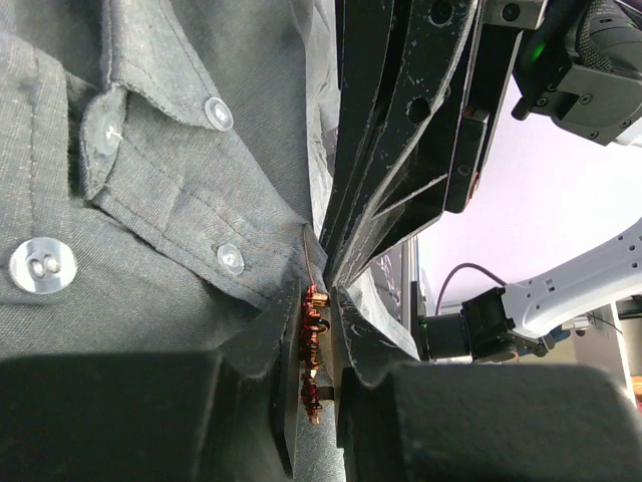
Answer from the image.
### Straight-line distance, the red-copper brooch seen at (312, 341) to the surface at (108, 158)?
3.2 in.

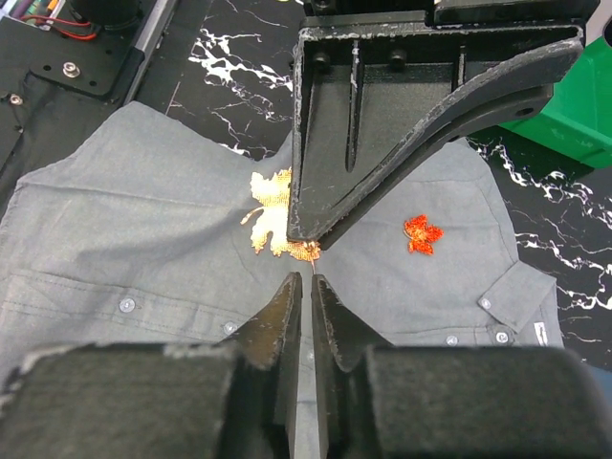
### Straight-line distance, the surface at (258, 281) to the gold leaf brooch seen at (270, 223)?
8.2 in.

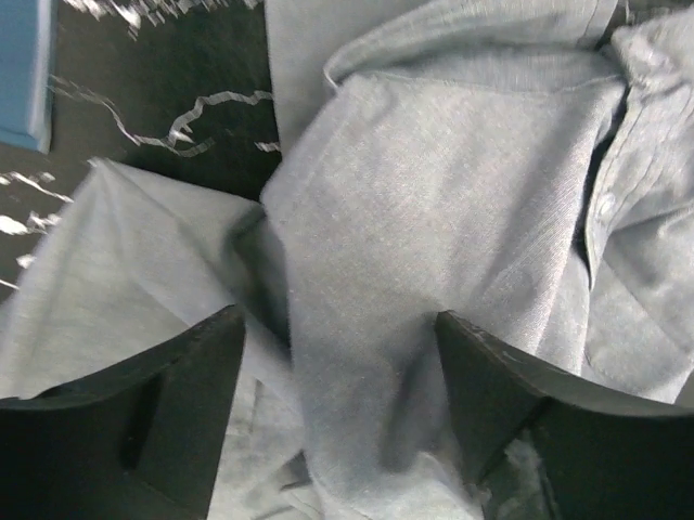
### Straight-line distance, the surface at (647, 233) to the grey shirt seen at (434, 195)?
4.2 in.

